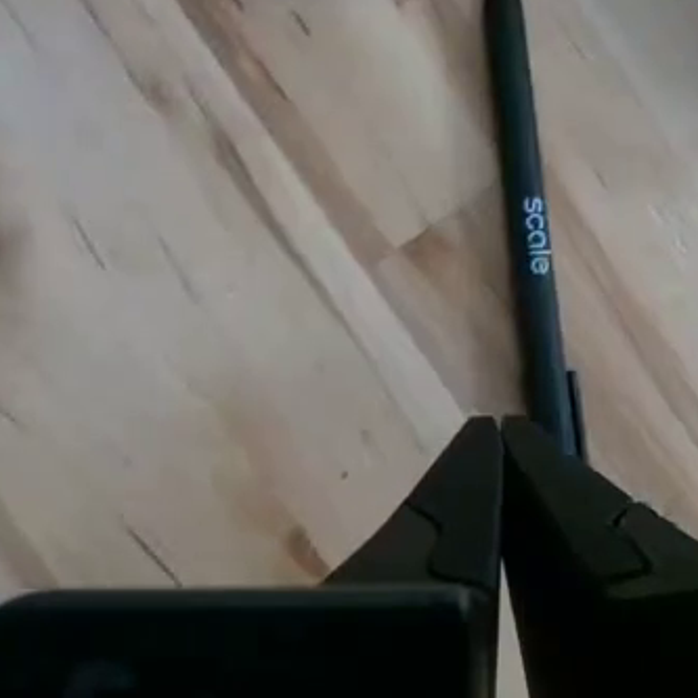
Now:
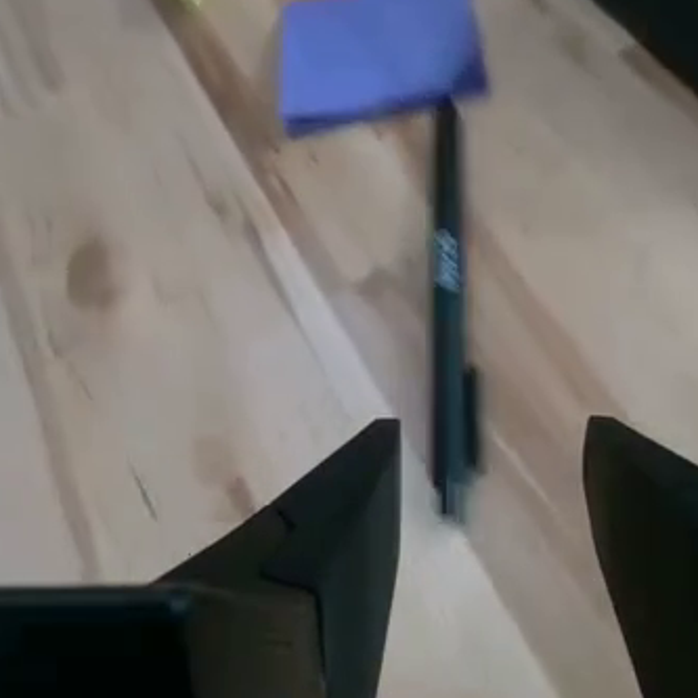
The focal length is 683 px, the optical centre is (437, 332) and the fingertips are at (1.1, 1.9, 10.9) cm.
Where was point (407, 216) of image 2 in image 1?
[453, 144]
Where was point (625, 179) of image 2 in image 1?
out of view
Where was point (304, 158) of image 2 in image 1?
[287, 23]
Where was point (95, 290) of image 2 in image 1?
out of view
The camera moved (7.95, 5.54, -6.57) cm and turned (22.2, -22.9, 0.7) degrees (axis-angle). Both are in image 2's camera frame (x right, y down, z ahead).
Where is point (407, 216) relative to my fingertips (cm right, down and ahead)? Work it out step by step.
In image 1: (453, 144)
Lens distortion: small
Corrected for the turn = (453, 144) rotated by (-22.2, 22.9, -0.7) degrees = (742, 410)
Disparity in x = 742 - 407 = 335 px
Pixels from centre = 742 - 437 = 305 px
Depth = (focal length * move right - pixels from centre * move ahead) / disparity = (683 * 7.95 - 305 * (-6.57)) / 335 = (5429.85 - (-2003.85)) / 335 = 7433.7 / 335 = 22.2 cm
Right of the camera = (x - centre x) * depth / focal length = (407 - 437) * 22.2 / 683 = -1.0 cm
Down from the camera = (y - centre y) * depth / focal length = (216 - 332) * 22.2 / 683 = -3.8 cm
Offset = (right, down, depth) - fingertips = (-1.0, -3.8, 22.2) - (1.1, 1.9, 10.9) = (-2.1, -5.7, 11.3) cm
Between the fingers? no
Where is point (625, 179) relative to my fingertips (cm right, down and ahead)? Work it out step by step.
In image 1: out of view, so can't triangulate
Estimated depth ≈ 21.4 cm
Right of the camera = (x - centre x) * depth / focal length = (625 - 437) * 21.4 / 683 = 5.9 cm
Down from the camera = (y - centre y) * depth / focal length = (179 - 332) * 21.4 / 683 = -4.8 cm
Offset = (right, down, depth) - fingertips = (5.9, -4.8, 21.4) - (1.1, 1.9, 10.9) = (4.8, -6.7, 10.5) cm
Between the fingers? no
